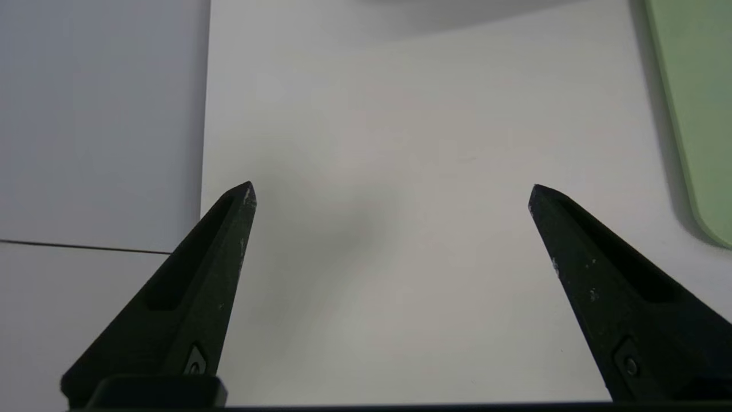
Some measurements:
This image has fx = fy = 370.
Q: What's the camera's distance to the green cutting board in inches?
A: Roughly 11.4 in.
